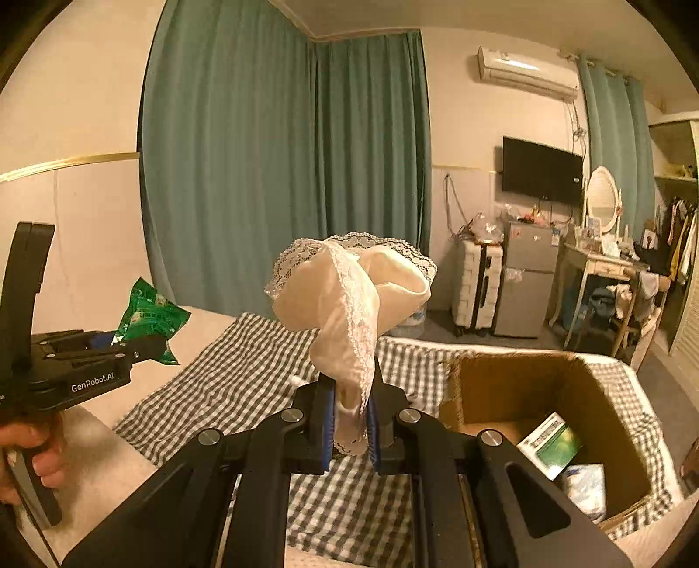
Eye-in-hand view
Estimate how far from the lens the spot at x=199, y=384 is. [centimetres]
I'd say 48.3 cm.
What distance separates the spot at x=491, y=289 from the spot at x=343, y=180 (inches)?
About 54.9 in.
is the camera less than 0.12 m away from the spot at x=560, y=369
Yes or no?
No.
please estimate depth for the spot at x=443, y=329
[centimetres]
About 182.2 cm from the camera.
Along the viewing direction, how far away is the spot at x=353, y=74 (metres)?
About 1.682 m.
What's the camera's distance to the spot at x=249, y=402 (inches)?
Depth: 17.8 in.
